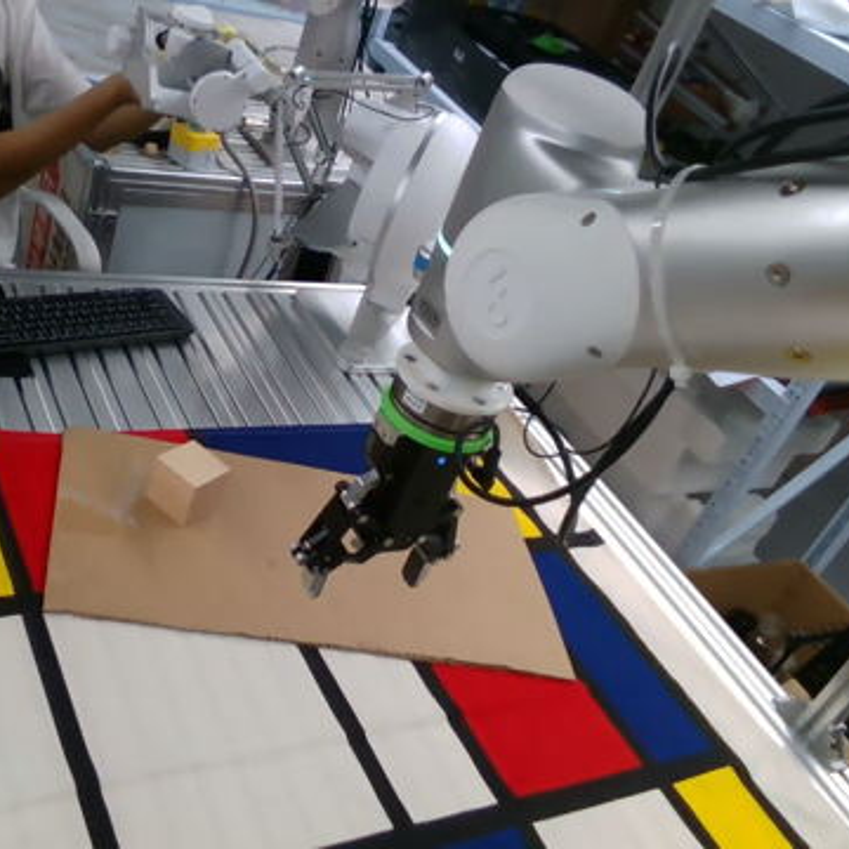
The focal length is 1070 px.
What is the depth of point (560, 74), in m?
0.626
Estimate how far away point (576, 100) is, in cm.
62.5
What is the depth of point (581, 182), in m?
0.600
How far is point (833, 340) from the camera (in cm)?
43.2
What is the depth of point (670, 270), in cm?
47.4
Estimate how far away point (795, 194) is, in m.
0.437
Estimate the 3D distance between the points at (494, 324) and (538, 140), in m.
0.151
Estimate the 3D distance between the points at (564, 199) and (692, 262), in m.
0.085
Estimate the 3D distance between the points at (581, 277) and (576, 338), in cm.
3.0
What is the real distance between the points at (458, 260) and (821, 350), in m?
0.189
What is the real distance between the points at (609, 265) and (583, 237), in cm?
2.0
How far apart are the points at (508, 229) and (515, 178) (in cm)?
13.1
